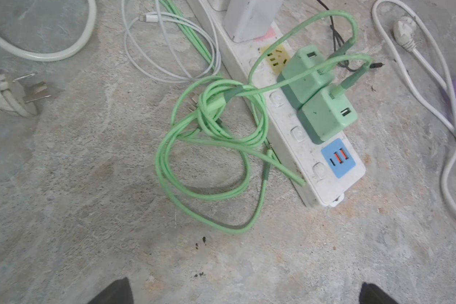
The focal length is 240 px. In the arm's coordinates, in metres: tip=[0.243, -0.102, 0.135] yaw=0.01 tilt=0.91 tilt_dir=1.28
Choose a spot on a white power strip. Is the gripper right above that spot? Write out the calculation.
White power strip: pixel (301, 155)
Going straight down, the gripper lands at: (189, 274)
Gap right in the image ≈ 0.100 m
Gap up in the image ≈ 0.101 m
Image right, in the arm's axes = (cos(yaw), sin(yaw)) = (cos(0.01), sin(0.01)) = (1.000, 0.010)
Image up, in the arm's axes = (-sin(yaw), cos(yaw)) = (-0.010, 1.000)
Move = gap right * image right + gap up * image up = 0.100 * (1.000, 0.010) + 0.101 * (-0.010, 1.000) = (0.099, 0.102) m
Goal = tip + move = (0.243, -0.102) + (0.099, 0.102) = (0.342, 0.000) m
Length of the move = sqrt(0.099^2 + 0.102^2) = 0.142 m
Lined up (within 0.02 m)? 0.142 >= 0.02, so no
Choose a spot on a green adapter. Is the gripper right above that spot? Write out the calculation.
Green adapter: pixel (327, 113)
Going straight down, the gripper lands at: (189, 274)
Gap right in the image ≈ 0.106 m
Gap up in the image ≈ 0.127 m
Image right, in the arm's axes = (cos(yaw), sin(yaw)) = (cos(0.01), sin(0.01)) = (1.000, 0.010)
Image up, in the arm's axes = (-sin(yaw), cos(yaw)) = (-0.010, 1.000)
Move = gap right * image right + gap up * image up = 0.106 * (1.000, 0.010) + 0.127 * (-0.010, 1.000) = (0.105, 0.128) m
Goal = tip + move = (0.243, -0.102) + (0.105, 0.128) = (0.348, 0.026) m
Length of the move = sqrt(0.105^2 + 0.128^2) = 0.166 m
Lined up (within 0.02 m)? 0.166 >= 0.02, so no
